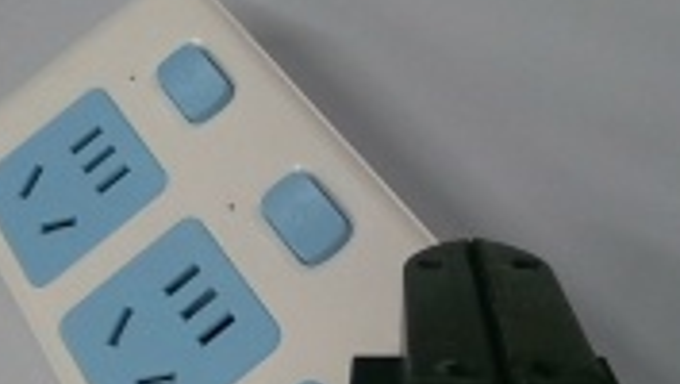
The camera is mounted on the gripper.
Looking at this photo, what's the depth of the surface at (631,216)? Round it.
0.17 metres
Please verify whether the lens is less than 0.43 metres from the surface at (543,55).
yes
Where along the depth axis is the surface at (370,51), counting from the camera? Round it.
0.20 metres
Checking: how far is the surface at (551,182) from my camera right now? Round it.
0.18 metres
